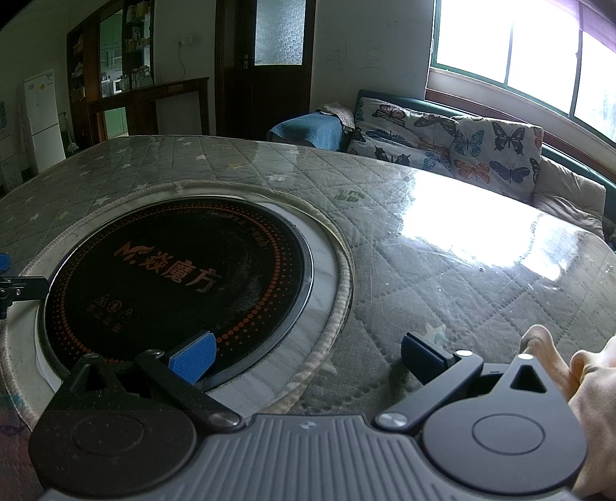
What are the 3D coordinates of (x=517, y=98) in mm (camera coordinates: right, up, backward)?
(1715, 1393, -1561)

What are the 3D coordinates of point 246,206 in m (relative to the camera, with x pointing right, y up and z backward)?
(-0.064, 0.064, -0.289)

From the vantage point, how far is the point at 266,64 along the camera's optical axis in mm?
2039

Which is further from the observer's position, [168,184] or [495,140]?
[495,140]

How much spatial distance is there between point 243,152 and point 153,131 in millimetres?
2751

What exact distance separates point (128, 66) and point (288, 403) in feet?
12.161

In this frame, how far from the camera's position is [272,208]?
287mm

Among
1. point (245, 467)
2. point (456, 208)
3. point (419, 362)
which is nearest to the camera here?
point (245, 467)

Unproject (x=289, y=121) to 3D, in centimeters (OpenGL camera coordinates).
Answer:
(-9.1, 69.4, -122.7)

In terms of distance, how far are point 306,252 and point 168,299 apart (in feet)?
0.378

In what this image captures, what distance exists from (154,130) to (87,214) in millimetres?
2840

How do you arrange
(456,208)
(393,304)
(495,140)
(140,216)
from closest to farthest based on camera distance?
1. (393,304)
2. (140,216)
3. (456,208)
4. (495,140)

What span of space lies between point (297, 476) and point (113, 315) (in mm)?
184

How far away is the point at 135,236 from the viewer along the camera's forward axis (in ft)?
0.792

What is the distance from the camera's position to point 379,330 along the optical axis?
0.169 m

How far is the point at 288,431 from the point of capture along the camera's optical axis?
0.055 m

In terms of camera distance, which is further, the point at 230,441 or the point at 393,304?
the point at 393,304

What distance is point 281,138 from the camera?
1.145m

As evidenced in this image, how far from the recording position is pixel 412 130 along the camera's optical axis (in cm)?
141.6

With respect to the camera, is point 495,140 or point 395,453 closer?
point 395,453

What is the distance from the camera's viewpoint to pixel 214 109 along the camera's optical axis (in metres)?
2.103

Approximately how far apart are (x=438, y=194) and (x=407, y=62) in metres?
1.693

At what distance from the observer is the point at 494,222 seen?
296 millimetres
